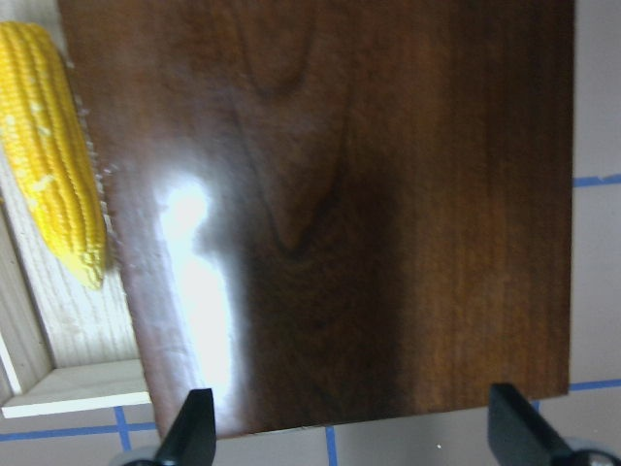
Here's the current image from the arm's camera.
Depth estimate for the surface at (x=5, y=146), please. Close to 27.7 centimeters.
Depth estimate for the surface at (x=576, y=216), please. Close to 46.6 centimeters.
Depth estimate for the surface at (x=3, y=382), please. Close to 33.4 centimeters.
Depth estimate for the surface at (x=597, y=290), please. Close to 48.7 centimeters.
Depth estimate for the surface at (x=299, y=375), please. Close to 27.6 centimeters.
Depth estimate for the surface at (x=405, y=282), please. Close to 26.1 centimeters.
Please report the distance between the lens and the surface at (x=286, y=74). 23.2 centimeters from the camera.
